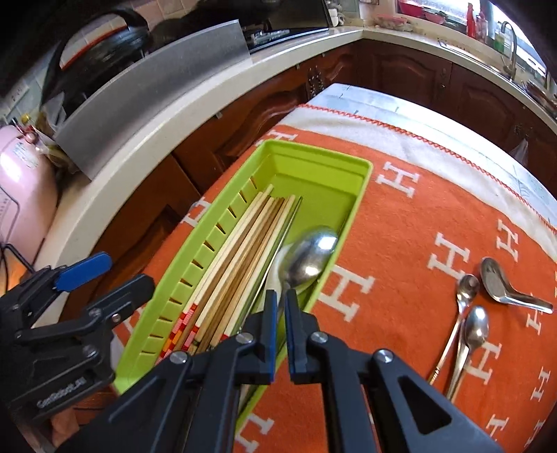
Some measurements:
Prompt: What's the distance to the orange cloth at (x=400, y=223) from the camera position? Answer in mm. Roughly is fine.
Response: ~188 millimetres

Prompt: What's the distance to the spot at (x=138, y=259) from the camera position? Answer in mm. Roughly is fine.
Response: ~280 millimetres

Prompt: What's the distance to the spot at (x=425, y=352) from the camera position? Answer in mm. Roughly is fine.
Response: ~129 millimetres

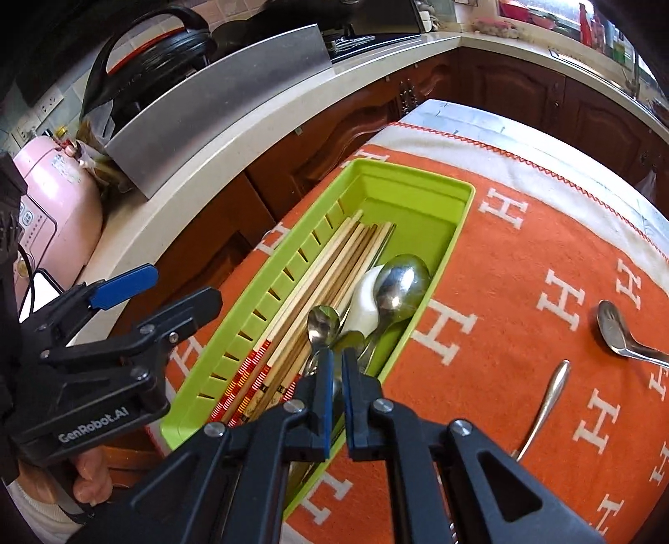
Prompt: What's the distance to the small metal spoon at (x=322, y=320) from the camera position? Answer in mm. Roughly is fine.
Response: ~179 millimetres

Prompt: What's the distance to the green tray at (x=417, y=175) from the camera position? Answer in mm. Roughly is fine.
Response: ~199 millimetres

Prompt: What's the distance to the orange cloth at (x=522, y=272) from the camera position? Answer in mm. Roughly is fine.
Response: ~174 millimetres

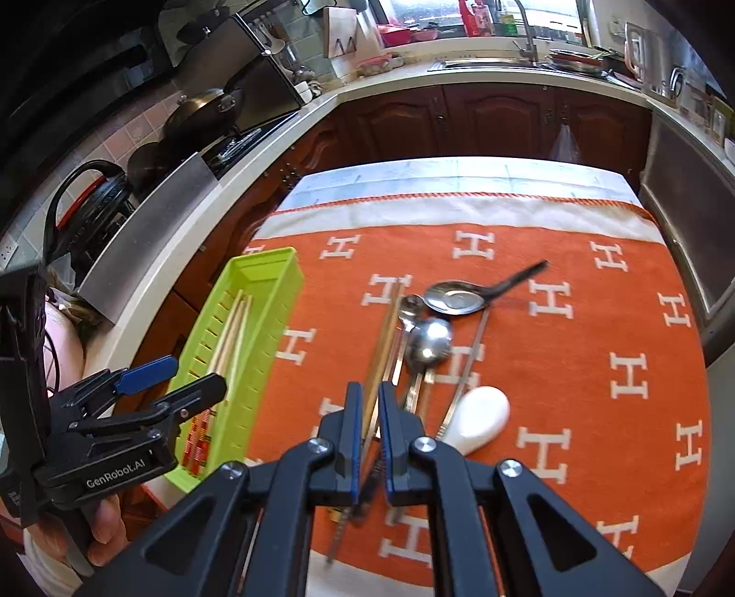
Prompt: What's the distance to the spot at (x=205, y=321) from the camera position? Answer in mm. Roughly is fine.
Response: ~318 millimetres

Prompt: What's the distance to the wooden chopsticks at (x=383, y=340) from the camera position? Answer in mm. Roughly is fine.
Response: ~269 millimetres

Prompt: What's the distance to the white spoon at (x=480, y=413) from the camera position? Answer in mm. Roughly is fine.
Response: ~192 millimetres

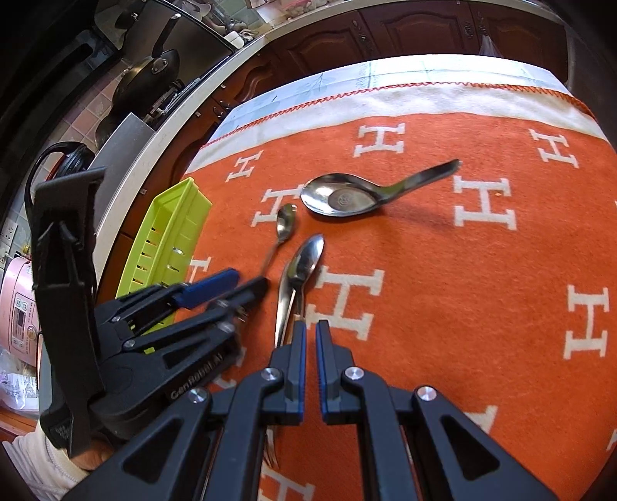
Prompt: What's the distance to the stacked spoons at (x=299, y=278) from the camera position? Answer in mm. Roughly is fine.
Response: ~159 millimetres

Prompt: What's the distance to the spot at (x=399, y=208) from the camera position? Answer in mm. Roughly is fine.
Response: ~152 millimetres

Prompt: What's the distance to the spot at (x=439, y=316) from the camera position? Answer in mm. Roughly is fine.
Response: ~115 millimetres

